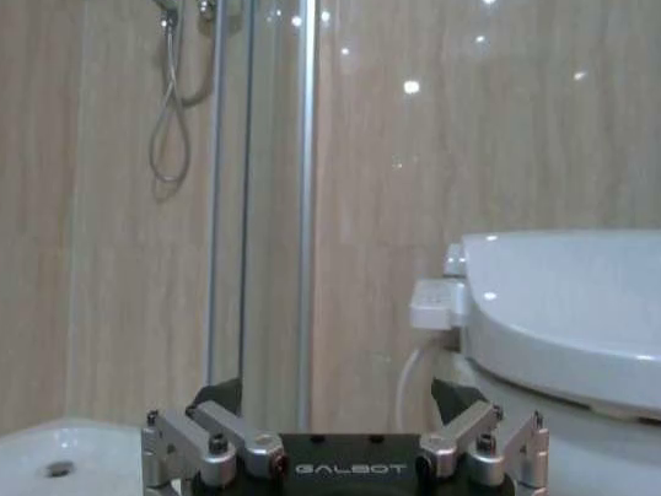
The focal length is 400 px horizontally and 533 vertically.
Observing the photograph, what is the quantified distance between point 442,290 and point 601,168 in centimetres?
58.6

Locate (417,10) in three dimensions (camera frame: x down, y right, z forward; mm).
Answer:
(-495, 241, 1132)

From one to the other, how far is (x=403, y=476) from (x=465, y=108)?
3.493ft

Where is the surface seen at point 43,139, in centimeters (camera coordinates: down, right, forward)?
(-26.1, -91.7, 124.9)

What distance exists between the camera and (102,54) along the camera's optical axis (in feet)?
4.627

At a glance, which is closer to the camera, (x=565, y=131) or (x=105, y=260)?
(x=565, y=131)

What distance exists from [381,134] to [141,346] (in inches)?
35.57

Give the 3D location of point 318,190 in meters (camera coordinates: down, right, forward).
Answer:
(-0.120, -0.033, 1.143)

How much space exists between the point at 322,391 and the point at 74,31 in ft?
4.068

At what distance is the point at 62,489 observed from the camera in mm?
978

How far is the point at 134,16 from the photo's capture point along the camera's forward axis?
1.402 metres

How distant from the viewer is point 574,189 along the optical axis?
0.985 m

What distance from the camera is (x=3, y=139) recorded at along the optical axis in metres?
1.128

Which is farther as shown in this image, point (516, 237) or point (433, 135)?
point (433, 135)

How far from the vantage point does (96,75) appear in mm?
1406

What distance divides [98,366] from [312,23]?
3.500 ft

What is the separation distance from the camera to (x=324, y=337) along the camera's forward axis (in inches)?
43.53

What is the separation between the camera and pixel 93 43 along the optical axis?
4.651ft

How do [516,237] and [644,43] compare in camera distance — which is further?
[644,43]

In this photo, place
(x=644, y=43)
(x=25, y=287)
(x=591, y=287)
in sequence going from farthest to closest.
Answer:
(x=25, y=287) > (x=644, y=43) > (x=591, y=287)

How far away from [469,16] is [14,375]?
4.954ft

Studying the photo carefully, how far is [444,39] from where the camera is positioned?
43.54 inches

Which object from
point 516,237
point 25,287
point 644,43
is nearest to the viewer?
point 516,237
